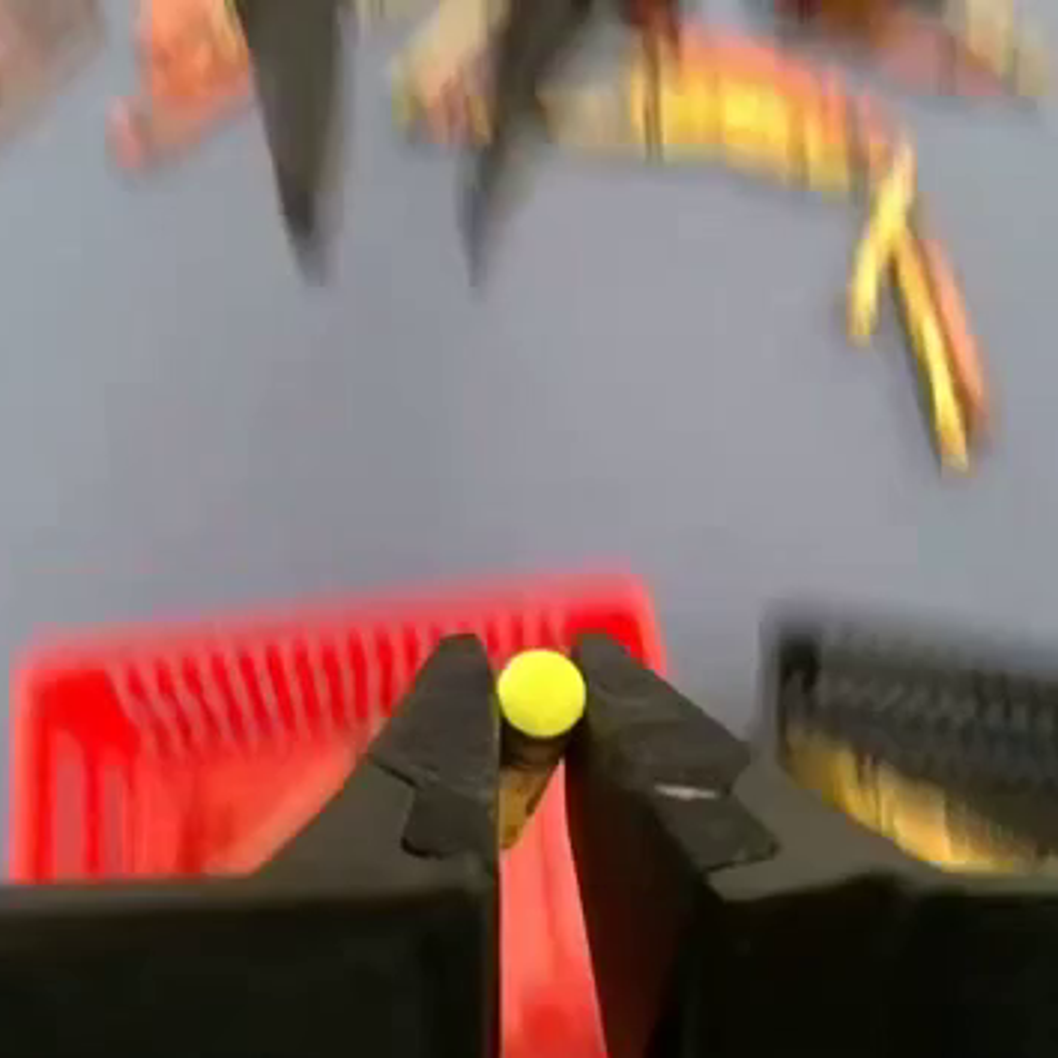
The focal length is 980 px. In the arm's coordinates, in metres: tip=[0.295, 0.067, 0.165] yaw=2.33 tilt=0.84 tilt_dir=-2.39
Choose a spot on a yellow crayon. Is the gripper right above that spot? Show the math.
Yellow crayon: pixel (536, 694)
Spot straight below the gripper: (467, 896)
Error right in the image: about -0.001 m
Error up in the image: about -0.006 m, ignoring height (the point only appears above the landing spot because of the viewpoint)
Image right, in the arm's axes = (cos(yaw), sin(yaw)) = (cos(2.33), sin(2.33)) = (-0.688, 0.725)
Image up, in the arm's axes = (-sin(yaw), cos(yaw)) = (-0.725, -0.688)
Move = error right * image right + error up * image up = -0.001 * (-0.688, 0.725) + (-0.006) * (-0.725, -0.688) = (0.005, 0.003) m
New position = tip + move = (0.295, 0.067) + (0.005, 0.003) = (0.300, 0.070) m
Distance to move = sqrt(0.005^2 + 0.003^2) = 0.006 m
Lined up (within 0.02 m)? 0.006 < 0.02, so yes
